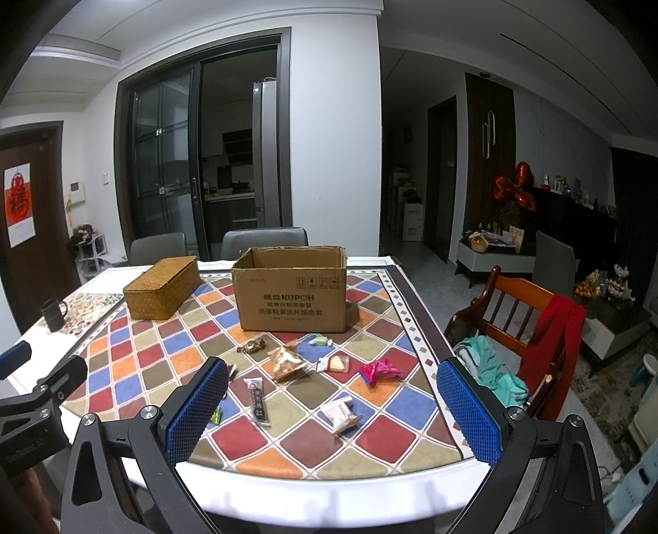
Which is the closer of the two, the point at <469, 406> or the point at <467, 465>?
the point at <469, 406>
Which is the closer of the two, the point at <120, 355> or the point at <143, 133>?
the point at <120, 355>
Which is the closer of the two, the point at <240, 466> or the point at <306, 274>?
the point at <240, 466>
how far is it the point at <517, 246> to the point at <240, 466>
about 285.3 cm
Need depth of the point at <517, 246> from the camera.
about 213.0 cm
